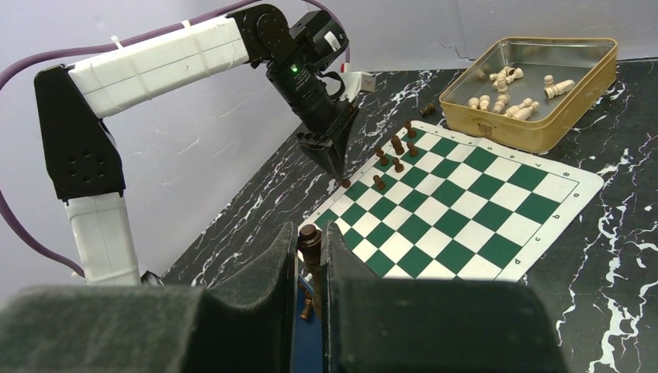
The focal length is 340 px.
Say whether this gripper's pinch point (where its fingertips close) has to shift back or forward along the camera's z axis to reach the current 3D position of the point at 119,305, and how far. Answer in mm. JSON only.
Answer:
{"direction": "back", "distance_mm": 117}

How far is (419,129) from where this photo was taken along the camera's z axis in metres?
0.622

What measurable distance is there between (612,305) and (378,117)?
50.8cm

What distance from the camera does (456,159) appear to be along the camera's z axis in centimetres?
52.7

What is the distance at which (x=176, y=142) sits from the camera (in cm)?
73.5

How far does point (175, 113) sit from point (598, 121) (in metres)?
0.750

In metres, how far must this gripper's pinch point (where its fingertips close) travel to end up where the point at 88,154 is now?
0.307

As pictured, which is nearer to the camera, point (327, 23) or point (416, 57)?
point (327, 23)

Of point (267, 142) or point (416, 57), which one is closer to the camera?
point (416, 57)

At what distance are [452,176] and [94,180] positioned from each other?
46.1 centimetres

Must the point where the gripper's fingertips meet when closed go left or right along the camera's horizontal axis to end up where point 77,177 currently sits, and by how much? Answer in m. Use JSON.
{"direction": "left", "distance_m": 0.246}

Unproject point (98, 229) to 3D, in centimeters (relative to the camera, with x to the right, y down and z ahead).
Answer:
(-25.9, 4.4, 37.4)

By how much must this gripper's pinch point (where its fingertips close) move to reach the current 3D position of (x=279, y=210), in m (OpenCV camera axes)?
(-0.092, 0.023, 0.526)

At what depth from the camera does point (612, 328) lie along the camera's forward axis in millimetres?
304

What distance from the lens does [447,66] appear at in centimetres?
71.9

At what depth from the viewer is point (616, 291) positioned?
321mm

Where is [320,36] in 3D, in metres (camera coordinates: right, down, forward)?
(-0.012, -0.209, 0.456)

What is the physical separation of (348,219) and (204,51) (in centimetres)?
32.4

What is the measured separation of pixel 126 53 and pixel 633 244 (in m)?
0.554

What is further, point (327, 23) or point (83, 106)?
point (327, 23)

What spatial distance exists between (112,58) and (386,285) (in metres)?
0.403

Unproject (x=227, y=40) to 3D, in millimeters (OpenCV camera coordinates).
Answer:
(-118, -172, 387)

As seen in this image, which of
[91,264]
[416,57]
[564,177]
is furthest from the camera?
[416,57]

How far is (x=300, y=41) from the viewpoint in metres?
0.444

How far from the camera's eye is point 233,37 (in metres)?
0.389

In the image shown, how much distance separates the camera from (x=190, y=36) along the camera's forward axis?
368mm

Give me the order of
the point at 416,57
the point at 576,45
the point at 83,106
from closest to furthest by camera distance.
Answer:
the point at 83,106, the point at 576,45, the point at 416,57
